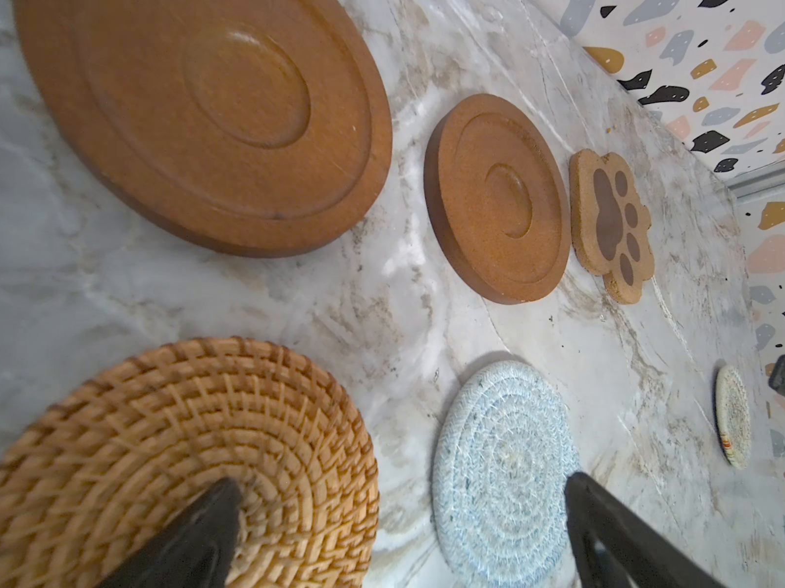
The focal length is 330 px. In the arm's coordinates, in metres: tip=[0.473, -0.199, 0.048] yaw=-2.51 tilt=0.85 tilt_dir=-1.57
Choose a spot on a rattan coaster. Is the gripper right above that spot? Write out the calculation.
Rattan coaster: at (153, 458)
Spot straight below the gripper: (349, 475)
Error right in the picture: about -0.058 m
Error up in the picture: about 0.013 m
Picture right, in the arm's axes = (cos(yaw), sin(yaw)) = (cos(-2.51), sin(-2.51)) = (-0.807, -0.590)
Picture up, in the arm's axes = (-sin(yaw), cos(yaw)) = (0.590, -0.807)
Move = error right * picture right + error up * picture up = -0.058 * (-0.807, -0.590) + 0.013 * (0.590, -0.807) = (0.054, 0.024) m
Target = tip + move = (0.473, -0.199) + (0.054, 0.024) = (0.527, -0.175) m
Length of the move = sqrt(0.054^2 + 0.024^2) = 0.059 m
Lined up (within 0.02 m)? 0.059 >= 0.02, so no
